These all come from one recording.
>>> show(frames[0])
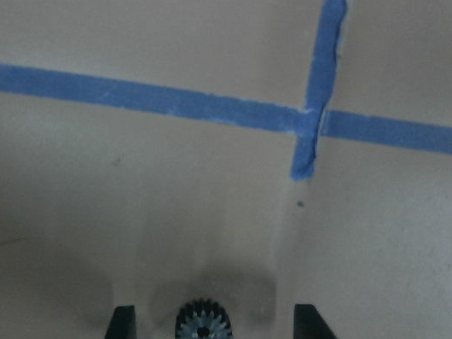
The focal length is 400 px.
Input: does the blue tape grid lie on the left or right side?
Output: right
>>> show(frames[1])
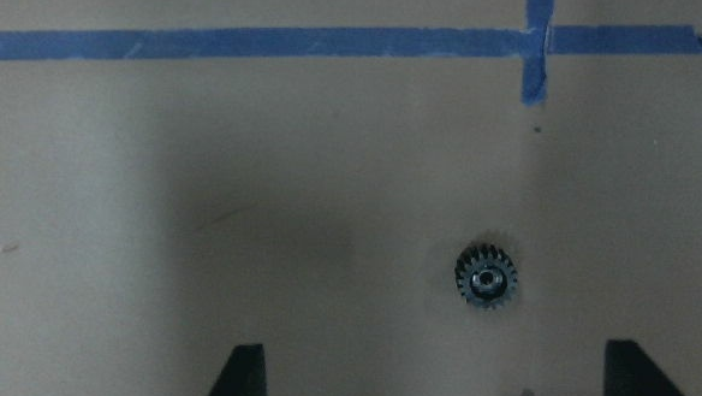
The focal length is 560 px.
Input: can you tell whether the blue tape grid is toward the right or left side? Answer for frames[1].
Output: right
